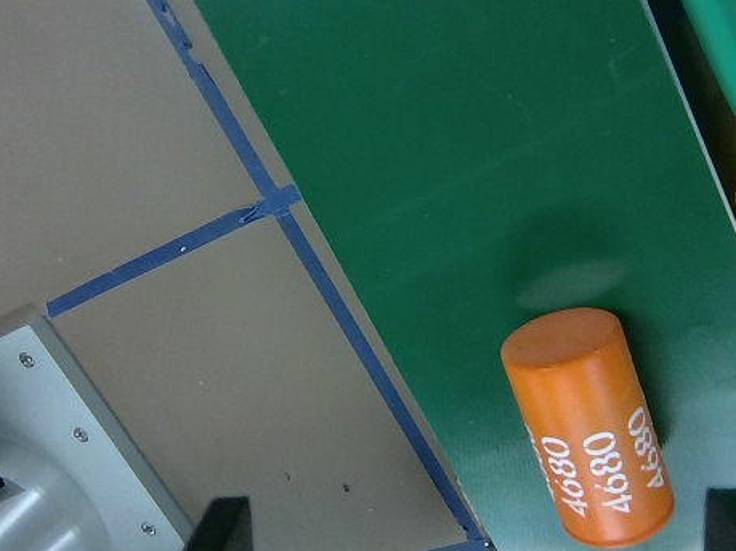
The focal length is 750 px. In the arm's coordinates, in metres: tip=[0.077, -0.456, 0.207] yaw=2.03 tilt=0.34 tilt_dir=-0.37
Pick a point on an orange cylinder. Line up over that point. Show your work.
Orange cylinder: pixel (566, 361)
Spot straight below the gripper: (541, 270)
Error right in the image ≈ 0.014 m
Error up in the image ≈ -0.020 m
Image right, in the arm's axes = (cos(yaw), sin(yaw)) = (cos(2.03), sin(2.03)) = (-0.443, 0.896)
Image up, in the arm's axes = (-sin(yaw), cos(yaw)) = (-0.896, -0.443)
Move = error right · image right + error up · image up = 0.014 · (-0.443, 0.896) + (-0.020) · (-0.896, -0.443) = (0.012, 0.021) m
New position = tip + move = (0.077, -0.456) + (0.012, 0.021) = (0.089, -0.435) m
Length of the move = √(0.012² + 0.021²) = 0.024 m
Already lined up (within 0.02 m)? 0.024 ≥ 0.02, so no
